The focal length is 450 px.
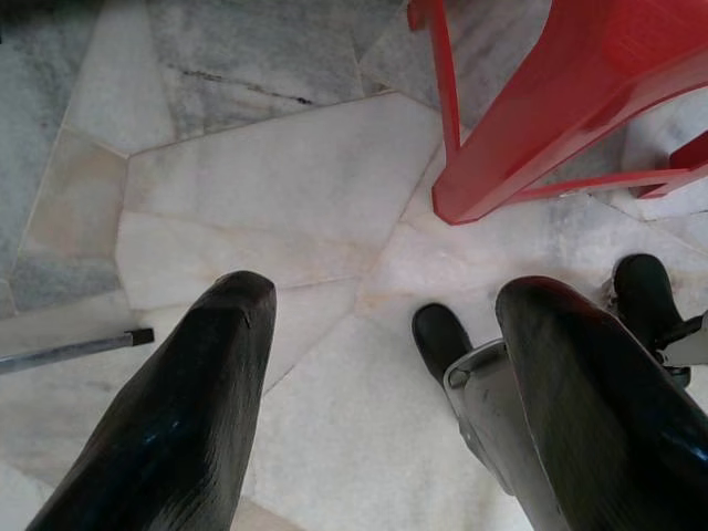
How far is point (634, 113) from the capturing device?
26.6 centimetres

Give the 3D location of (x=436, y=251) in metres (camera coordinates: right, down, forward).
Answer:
(0.114, -0.020, 0.652)

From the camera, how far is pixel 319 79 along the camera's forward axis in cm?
65.8

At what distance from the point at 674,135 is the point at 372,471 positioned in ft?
2.142

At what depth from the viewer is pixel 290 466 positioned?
2.165 feet

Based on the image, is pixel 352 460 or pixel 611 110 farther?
pixel 352 460

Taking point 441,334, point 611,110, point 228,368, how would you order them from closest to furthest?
point 228,368 → point 611,110 → point 441,334

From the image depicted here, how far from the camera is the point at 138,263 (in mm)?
676

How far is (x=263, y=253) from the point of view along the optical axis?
666 mm

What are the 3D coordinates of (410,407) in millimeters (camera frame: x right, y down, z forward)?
(77, 207, 651)

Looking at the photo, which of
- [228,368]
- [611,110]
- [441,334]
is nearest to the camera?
[228,368]

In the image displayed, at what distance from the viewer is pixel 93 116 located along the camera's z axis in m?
0.678

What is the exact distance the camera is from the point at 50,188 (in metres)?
0.683

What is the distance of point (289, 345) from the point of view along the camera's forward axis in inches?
26.05

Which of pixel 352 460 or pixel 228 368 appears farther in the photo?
pixel 352 460

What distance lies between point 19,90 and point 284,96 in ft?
1.356

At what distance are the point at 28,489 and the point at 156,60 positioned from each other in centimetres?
68.8

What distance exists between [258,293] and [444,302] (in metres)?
0.585

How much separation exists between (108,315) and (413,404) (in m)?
0.478

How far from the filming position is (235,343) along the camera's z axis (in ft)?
0.227

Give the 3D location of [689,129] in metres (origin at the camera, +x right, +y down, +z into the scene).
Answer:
(0.474, -0.194, 0.635)

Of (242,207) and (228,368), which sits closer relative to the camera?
(228,368)

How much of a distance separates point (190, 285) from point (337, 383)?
10.42 inches
